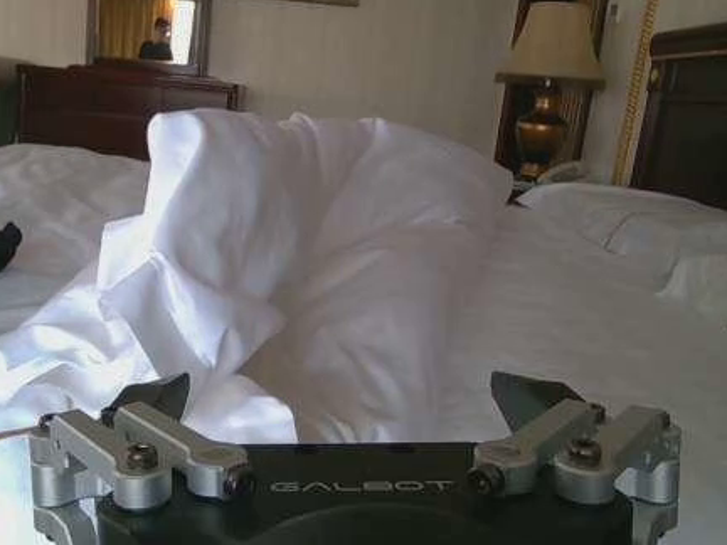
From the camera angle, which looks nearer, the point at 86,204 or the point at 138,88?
the point at 86,204

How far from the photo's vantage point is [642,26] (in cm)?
248.6

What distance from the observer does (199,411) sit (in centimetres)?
42.4

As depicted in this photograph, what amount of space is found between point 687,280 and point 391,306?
78.4 cm

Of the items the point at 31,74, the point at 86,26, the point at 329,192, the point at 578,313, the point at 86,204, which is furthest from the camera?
the point at 86,26

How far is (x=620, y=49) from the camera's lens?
2.648 metres

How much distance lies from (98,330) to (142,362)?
0.082m

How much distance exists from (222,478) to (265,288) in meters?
0.310

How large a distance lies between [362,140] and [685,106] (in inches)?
59.69

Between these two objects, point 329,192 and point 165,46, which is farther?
point 165,46

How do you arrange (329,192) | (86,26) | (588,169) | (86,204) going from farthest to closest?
(86,26) → (588,169) → (86,204) → (329,192)

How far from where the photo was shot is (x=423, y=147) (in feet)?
3.804

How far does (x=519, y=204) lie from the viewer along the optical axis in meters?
2.204

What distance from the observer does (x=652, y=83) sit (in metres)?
2.263

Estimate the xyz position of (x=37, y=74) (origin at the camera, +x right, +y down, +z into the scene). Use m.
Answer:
(-1.692, -1.027, 3.257)

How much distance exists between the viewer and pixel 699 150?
6.769ft

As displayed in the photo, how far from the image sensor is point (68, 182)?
1.429 meters

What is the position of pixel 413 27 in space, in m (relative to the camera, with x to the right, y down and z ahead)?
(0.290, -1.443, 3.864)

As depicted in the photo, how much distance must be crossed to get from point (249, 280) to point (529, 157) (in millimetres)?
2576

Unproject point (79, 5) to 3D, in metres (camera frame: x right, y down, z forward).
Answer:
(-1.638, -1.542, 3.618)

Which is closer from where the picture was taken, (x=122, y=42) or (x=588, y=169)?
(x=588, y=169)

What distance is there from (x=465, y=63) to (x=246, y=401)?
3.825 meters

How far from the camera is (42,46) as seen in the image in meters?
3.652
